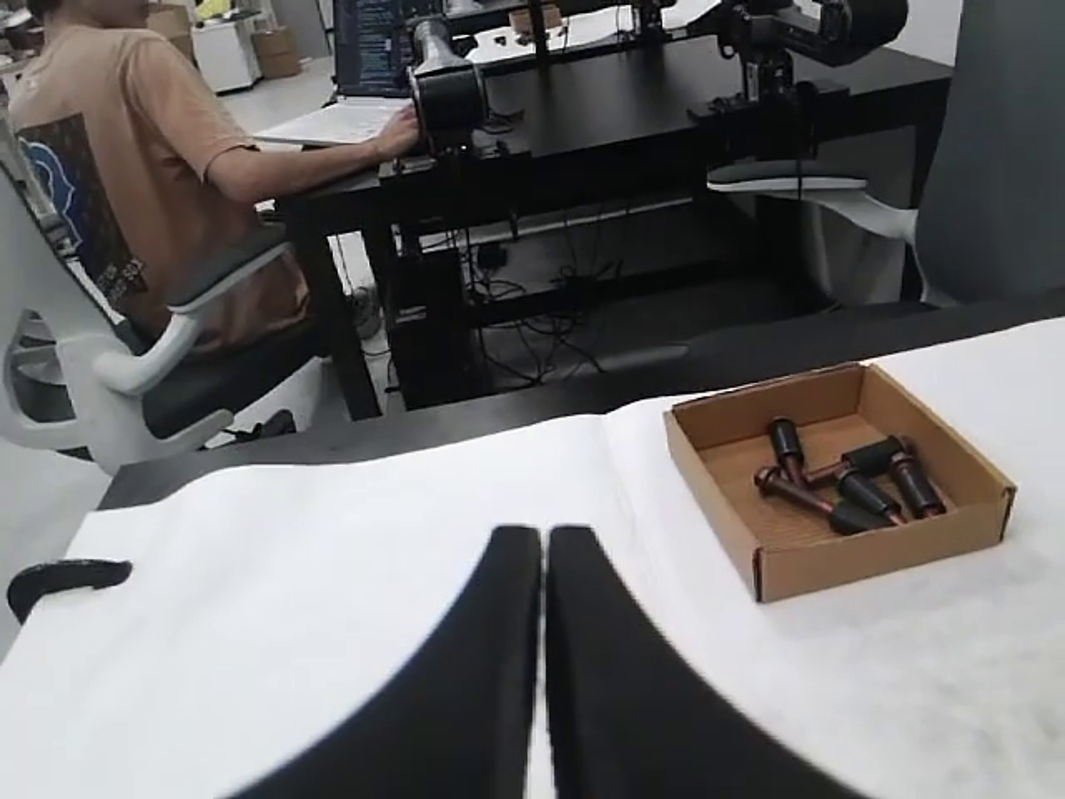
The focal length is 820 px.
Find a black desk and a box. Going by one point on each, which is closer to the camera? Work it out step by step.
Black desk: at (666, 117), depth ≈ 145.3 cm
Box: at (866, 540), depth ≈ 45.3 cm
Compare the depths: 45.3 < 145.3
Answer: box
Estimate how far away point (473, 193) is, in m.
1.397
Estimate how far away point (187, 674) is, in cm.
48.3
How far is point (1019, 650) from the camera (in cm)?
41.6
